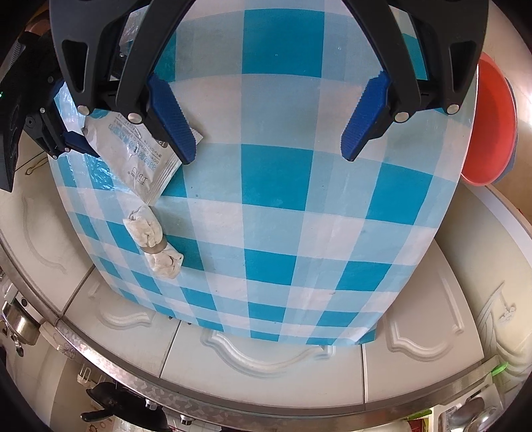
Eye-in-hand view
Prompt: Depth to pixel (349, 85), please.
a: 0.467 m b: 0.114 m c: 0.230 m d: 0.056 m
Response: b

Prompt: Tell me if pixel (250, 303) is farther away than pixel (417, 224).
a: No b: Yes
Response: b

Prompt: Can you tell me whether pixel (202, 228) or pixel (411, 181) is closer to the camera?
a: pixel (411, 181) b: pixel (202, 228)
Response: a

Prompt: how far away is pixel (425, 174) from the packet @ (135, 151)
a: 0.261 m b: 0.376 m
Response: a

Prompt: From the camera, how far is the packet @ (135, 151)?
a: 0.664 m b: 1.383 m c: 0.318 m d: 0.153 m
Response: d

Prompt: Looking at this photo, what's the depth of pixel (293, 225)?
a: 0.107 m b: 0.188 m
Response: b

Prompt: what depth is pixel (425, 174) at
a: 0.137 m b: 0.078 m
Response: a

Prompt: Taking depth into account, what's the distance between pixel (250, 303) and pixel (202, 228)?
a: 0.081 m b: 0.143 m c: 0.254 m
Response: b

